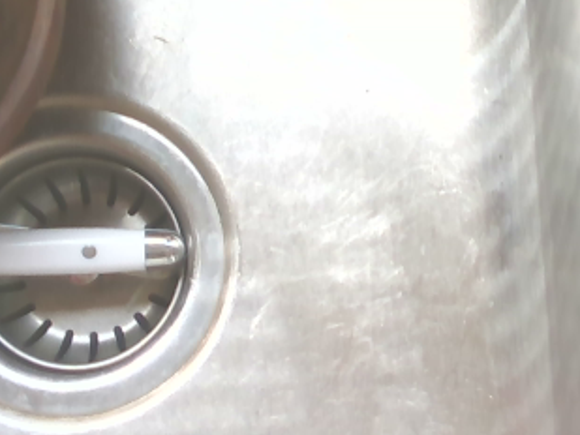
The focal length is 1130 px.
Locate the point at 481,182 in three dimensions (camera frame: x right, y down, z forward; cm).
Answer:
(6.8, -1.2, 40.3)

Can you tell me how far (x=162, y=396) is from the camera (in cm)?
41.0

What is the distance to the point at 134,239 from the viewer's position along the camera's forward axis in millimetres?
410

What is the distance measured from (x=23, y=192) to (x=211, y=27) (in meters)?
0.093

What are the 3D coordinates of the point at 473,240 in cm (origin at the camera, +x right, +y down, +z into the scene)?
(6.6, 0.8, 40.2)

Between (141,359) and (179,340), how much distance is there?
0.052 feet

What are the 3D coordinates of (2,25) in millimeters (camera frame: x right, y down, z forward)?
(-98, -66, 400)

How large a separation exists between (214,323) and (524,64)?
5.70 inches

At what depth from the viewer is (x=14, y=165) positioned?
42.2cm

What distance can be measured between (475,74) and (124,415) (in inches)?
6.92

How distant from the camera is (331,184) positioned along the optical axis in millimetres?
411

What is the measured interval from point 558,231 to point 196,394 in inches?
5.53

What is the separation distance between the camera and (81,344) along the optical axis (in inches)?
16.79

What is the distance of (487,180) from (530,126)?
0.025 meters

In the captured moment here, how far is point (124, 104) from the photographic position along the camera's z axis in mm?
419

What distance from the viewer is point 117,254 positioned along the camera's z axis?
409 mm

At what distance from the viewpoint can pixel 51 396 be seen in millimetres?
416

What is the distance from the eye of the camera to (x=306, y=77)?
1.361 ft
